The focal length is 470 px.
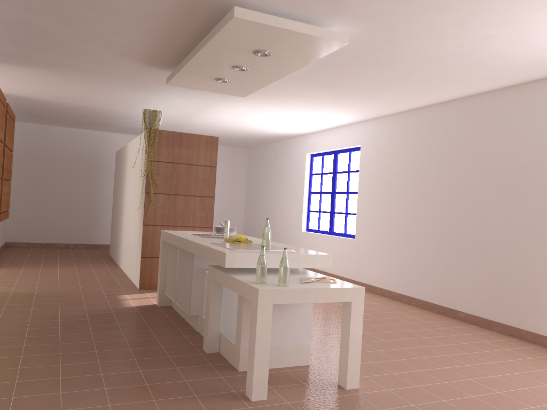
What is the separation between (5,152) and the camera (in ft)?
15.6

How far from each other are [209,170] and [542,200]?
381cm

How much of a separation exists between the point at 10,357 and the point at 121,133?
764 cm

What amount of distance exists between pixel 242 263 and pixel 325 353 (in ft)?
3.66

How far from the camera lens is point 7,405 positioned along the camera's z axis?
97.1 inches

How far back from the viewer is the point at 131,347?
356 cm

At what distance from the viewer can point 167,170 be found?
235 inches

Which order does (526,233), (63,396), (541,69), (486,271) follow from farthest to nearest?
(486,271), (526,233), (541,69), (63,396)

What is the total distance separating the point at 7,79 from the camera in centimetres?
590

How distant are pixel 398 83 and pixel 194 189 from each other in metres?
2.82

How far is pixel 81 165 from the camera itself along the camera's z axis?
992 cm

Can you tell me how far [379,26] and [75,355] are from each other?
321 cm

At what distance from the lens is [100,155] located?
10.1 meters

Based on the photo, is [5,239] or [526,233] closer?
[526,233]

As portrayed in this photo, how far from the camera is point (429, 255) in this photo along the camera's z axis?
18.8 ft

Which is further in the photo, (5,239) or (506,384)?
(5,239)

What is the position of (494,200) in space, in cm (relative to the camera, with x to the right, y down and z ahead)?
(230, -4, 492)

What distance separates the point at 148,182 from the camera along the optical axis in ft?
19.3

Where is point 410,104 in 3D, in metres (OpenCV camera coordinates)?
(1.71, -1.25, 5.90)

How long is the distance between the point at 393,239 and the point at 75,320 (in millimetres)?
4034

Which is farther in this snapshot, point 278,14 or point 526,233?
point 526,233

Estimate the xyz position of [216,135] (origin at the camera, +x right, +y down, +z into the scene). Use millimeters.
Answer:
(-1148, -1407, 9563)

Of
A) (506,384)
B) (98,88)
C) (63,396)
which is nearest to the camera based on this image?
(63,396)
